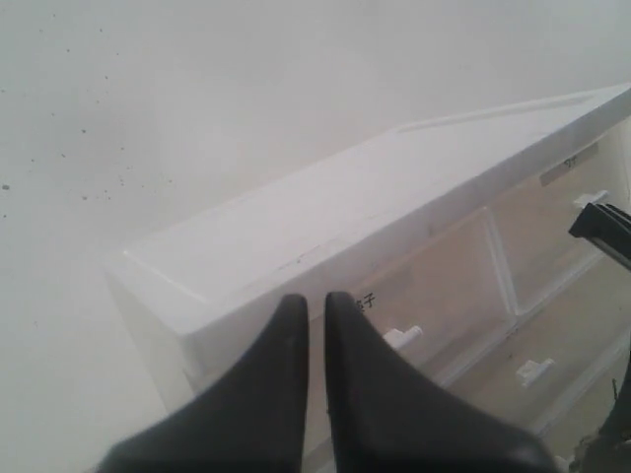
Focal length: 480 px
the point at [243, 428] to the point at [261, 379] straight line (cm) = 1.9
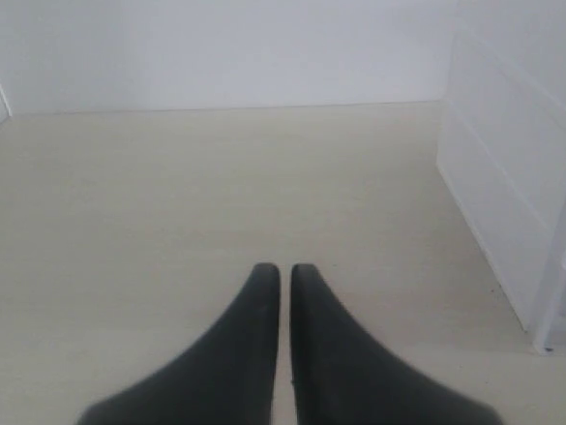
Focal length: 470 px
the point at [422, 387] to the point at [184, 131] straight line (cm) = 50.2
